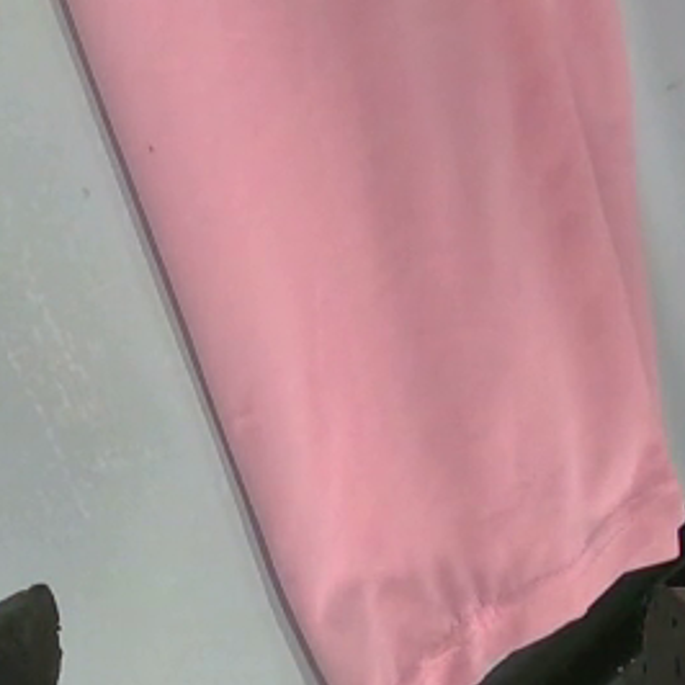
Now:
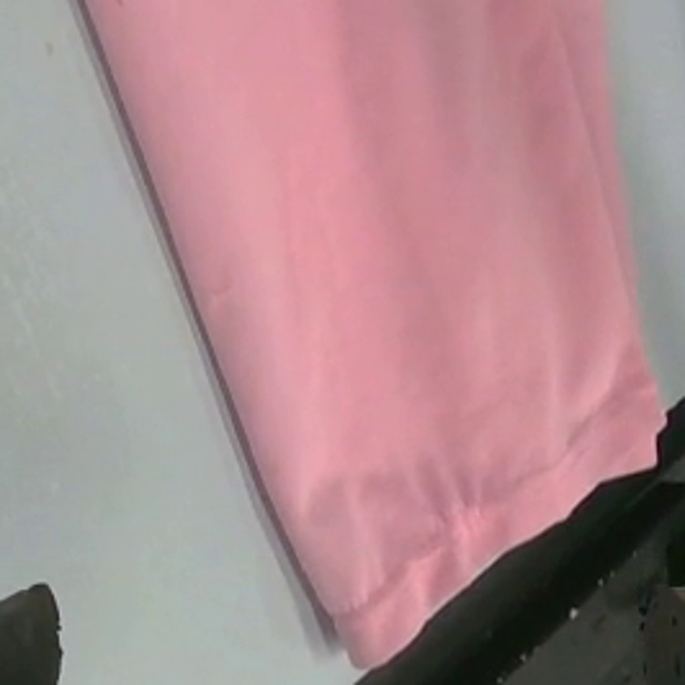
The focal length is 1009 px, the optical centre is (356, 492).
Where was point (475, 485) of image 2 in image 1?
[491, 585]
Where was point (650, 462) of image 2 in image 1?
[671, 554]
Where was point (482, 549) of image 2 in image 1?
[496, 647]
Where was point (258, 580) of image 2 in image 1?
[275, 679]
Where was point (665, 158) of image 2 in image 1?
out of view
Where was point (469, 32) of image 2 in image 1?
[495, 150]
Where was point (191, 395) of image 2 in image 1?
[214, 507]
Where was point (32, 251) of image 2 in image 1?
[65, 382]
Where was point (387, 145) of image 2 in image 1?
[410, 263]
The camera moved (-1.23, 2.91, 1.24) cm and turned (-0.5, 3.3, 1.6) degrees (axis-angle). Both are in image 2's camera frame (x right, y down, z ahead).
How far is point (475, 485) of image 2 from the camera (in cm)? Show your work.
In image 1: (491, 585)
Lens distortion: small
With the camera's turn undone = (491, 585) rotated by (0.5, -3.3, -1.6) degrees = (435, 573)
Parallax in y = 573 - 485 = 88 px
Pixels from centre = 573 - 492 = 81 px
Depth = (focal length · move down - pixels from centre · move ahead) / parallax = (1009 · 2.91 - 81 · 1.24) / 88 = (2936.19 - 100.44) / 88 = 2835.75 / 88 = 32.2 cm
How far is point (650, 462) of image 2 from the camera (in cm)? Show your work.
In image 1: (671, 554)
Lens distortion: small
With the camera's turn undone = (671, 554) rotated by (0.5, -3.3, -1.6) degrees = (610, 536)
Parallax in y = 536 - 462 = 74 px
Pixels from centre = 536 - 492 = 44 px
Depth = (focal length · move down - pixels from centre · move ahead) / parallax = (1009 · 2.91 - 44 · 1.24) / 74 = (2936.19 - 54.56) / 74 = 2881.63 / 74 = 38.9 cm
